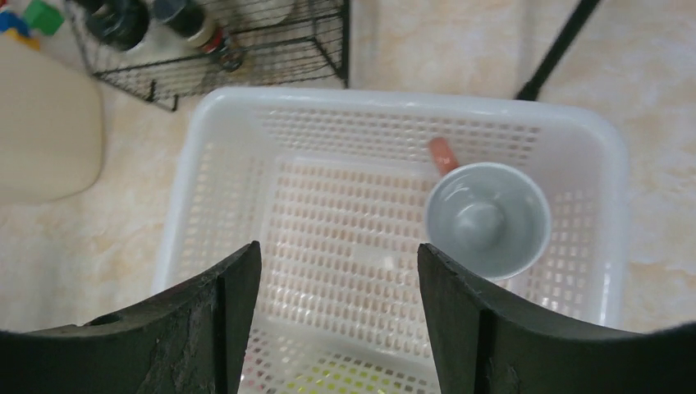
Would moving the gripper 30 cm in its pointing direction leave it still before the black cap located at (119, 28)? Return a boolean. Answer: false
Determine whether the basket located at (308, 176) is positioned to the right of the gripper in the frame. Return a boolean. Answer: false
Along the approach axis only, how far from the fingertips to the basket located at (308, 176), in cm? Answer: Looks like 20.1 cm.
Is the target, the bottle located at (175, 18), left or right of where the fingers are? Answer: For the bottle located at (175, 18), it's left.
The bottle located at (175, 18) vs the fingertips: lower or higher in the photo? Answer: In the photo, the bottle located at (175, 18) appears higher than the fingertips.
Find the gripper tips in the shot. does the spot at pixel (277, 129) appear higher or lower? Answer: In the shot, the spot at pixel (277, 129) appears higher than the gripper tips.
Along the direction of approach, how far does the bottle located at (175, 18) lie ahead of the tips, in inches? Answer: The bottle located at (175, 18): 9.5 in.
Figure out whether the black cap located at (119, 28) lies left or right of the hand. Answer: That's left.
